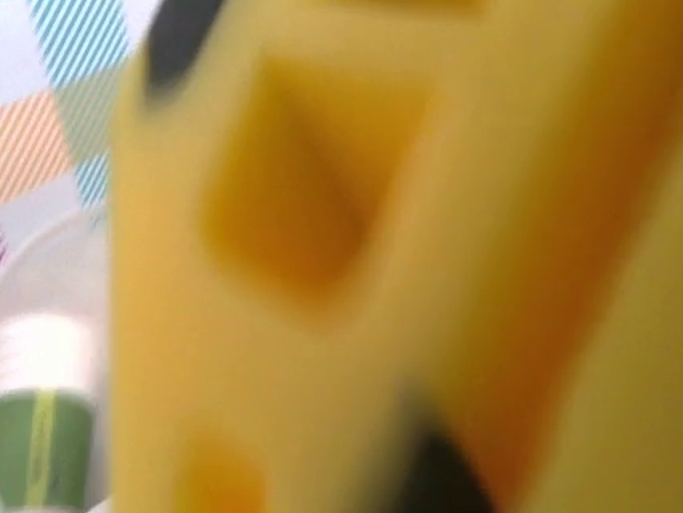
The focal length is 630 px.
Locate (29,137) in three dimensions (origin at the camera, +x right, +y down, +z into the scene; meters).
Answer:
(-0.283, -0.109, 0.582)

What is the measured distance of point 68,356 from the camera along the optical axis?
0.469m

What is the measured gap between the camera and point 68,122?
60.9 cm

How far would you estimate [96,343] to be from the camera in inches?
19.93

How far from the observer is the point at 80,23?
0.572 metres

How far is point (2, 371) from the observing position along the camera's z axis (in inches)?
17.66

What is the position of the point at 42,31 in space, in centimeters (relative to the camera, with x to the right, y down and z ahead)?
(-25.5, -19.3, 54.6)

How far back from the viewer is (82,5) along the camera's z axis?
566 mm

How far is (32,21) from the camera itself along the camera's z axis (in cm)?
53.5

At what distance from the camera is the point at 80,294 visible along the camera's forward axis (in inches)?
24.32

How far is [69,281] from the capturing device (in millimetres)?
628

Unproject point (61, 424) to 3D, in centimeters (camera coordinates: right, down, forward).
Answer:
(-19.1, 11.4, 43.6)
